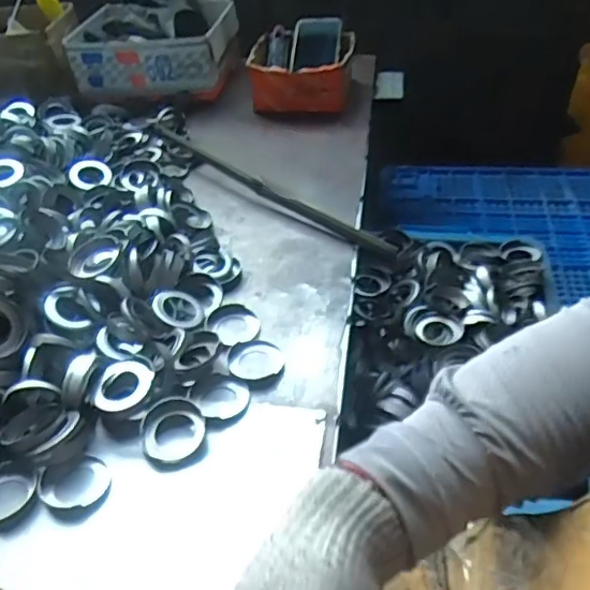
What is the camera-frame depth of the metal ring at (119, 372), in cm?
54.7
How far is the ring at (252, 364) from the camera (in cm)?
59.2
